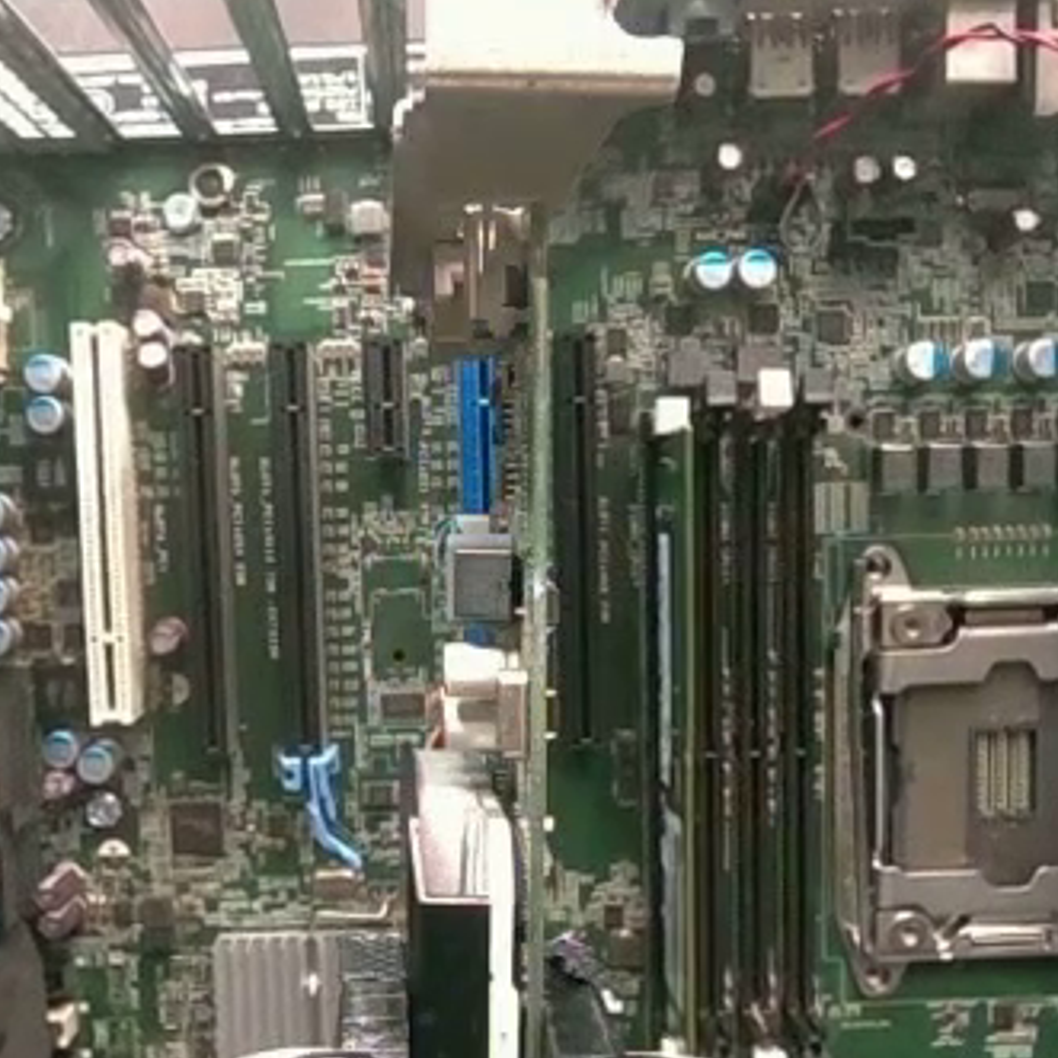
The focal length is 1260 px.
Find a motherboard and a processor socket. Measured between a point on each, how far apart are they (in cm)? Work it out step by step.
Motherboard: at (982, 426), depth ≈ 27.6 cm
Processor socket: at (1011, 707), depth ≈ 28.0 cm
Difference across the image ≈ 6.3 cm
Depth difference = 28.0 - 27.6 = 0.4 cm
Total distance = √(difference across the image² + depth difference²) = √(6.3² + 0.4²) = 6.3 cm
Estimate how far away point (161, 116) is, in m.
0.254
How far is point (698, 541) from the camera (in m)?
0.276
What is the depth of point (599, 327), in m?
0.277
